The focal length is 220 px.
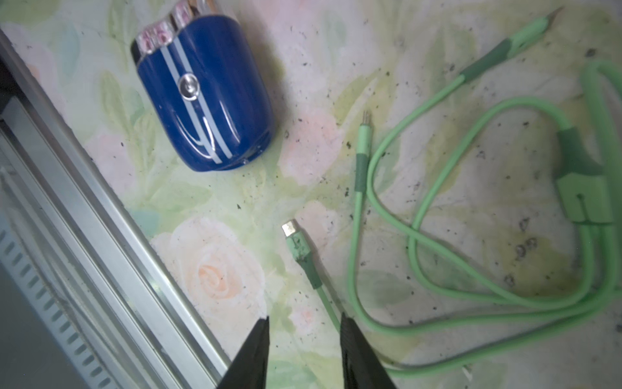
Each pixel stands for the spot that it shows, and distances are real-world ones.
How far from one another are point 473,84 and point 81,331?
12.20 inches

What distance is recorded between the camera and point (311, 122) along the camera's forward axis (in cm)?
11.9

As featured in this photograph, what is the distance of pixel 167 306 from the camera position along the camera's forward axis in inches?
6.25

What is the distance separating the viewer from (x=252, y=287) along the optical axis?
142mm

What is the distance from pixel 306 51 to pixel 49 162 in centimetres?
20.0

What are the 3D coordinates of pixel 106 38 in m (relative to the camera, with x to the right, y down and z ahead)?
(-0.124, -0.096, 0.136)

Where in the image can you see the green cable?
(471, 317)

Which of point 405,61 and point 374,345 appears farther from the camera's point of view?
point 374,345

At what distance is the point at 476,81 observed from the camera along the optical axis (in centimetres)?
10.3

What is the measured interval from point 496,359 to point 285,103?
0.577 ft

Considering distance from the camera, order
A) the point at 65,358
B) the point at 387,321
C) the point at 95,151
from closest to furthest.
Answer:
the point at 387,321, the point at 95,151, the point at 65,358

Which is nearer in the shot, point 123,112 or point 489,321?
point 489,321

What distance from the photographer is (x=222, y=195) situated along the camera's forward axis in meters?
0.137

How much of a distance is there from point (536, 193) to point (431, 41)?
85 mm

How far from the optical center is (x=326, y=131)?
0.119 m

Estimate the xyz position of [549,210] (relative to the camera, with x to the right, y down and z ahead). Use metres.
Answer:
(0.118, 0.003, 0.105)

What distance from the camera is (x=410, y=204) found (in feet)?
0.381

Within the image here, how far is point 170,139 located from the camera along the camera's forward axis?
0.342ft
